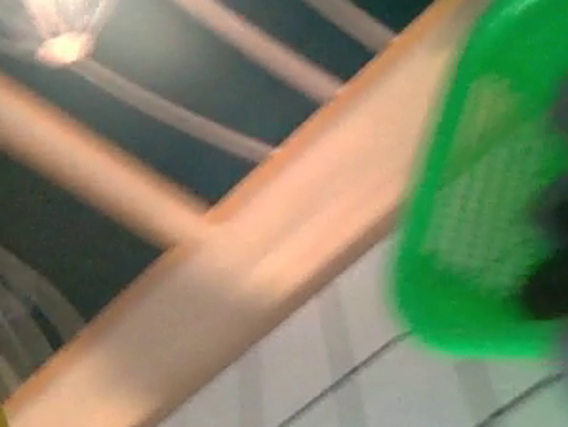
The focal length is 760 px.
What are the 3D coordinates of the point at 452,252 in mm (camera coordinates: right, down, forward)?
(99, 23, 435)

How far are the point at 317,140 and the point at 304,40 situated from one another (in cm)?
8.1

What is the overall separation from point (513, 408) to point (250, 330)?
29.6 centimetres

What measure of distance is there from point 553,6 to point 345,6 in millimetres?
141

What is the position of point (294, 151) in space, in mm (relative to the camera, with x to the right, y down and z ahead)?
(9, -48, 579)

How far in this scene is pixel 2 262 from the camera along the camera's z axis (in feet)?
2.058

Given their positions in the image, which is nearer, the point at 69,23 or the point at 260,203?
the point at 69,23

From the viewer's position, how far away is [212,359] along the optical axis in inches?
27.60

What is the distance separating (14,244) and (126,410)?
21.4 cm

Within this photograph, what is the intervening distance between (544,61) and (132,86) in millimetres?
285

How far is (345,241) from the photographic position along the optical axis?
0.634 meters

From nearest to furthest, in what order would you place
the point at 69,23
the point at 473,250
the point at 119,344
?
the point at 473,250 → the point at 69,23 → the point at 119,344

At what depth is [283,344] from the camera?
0.641 meters

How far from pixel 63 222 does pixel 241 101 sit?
0.565 feet

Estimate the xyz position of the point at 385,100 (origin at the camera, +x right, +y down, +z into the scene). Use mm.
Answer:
(77, -85, 557)

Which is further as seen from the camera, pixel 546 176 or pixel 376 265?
pixel 376 265

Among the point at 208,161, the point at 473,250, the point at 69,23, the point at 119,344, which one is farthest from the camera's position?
the point at 119,344

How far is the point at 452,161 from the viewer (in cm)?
45.7

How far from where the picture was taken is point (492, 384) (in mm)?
452

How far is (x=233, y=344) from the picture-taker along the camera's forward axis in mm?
689

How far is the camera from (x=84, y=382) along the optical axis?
0.716 meters

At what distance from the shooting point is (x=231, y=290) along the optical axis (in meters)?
0.660

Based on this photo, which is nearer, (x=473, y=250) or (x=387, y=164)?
(x=473, y=250)
